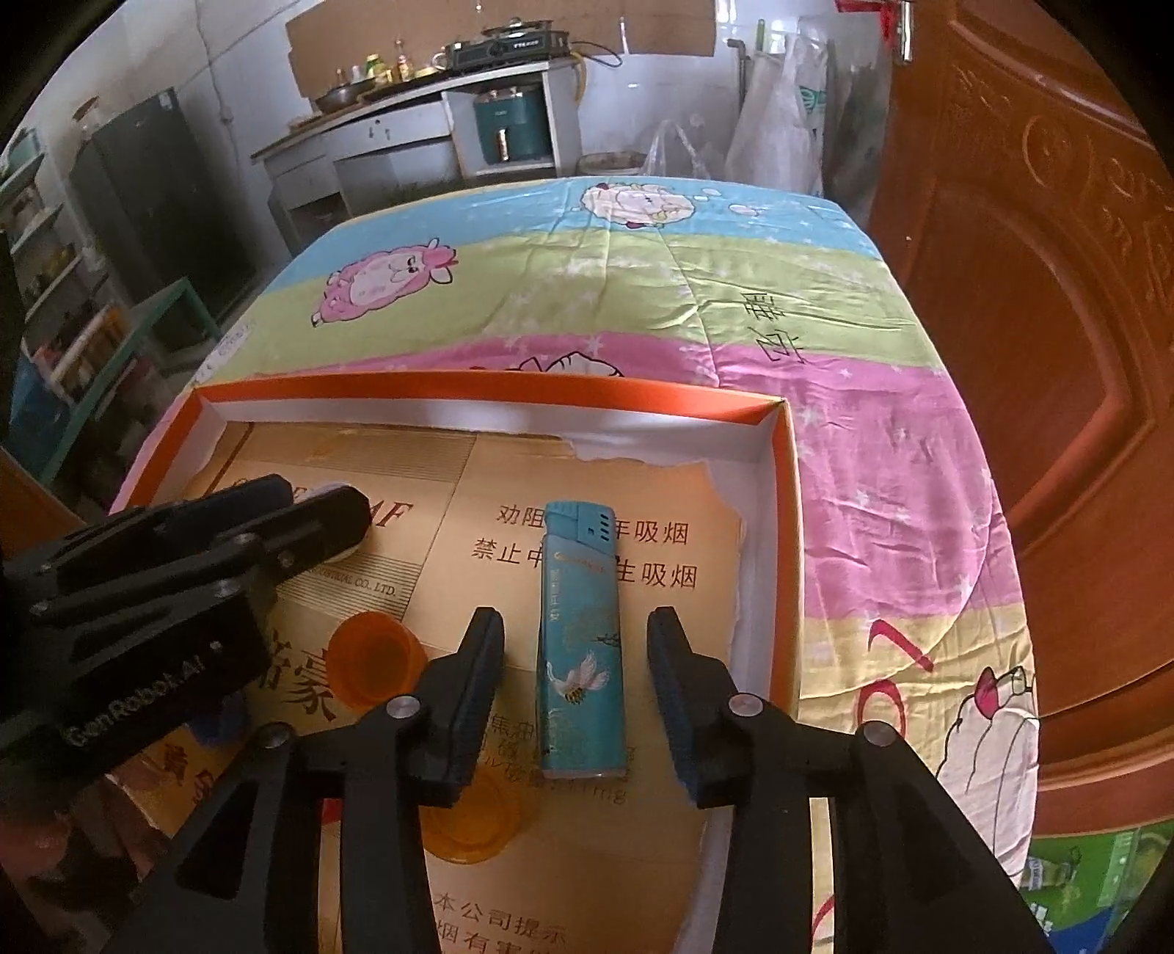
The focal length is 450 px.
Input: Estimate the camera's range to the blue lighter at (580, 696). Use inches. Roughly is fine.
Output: about 4 in
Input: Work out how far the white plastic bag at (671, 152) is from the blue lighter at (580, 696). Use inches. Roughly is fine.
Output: about 44 in
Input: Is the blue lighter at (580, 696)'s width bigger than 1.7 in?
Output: no
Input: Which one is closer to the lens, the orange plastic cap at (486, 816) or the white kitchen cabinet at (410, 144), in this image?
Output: the orange plastic cap
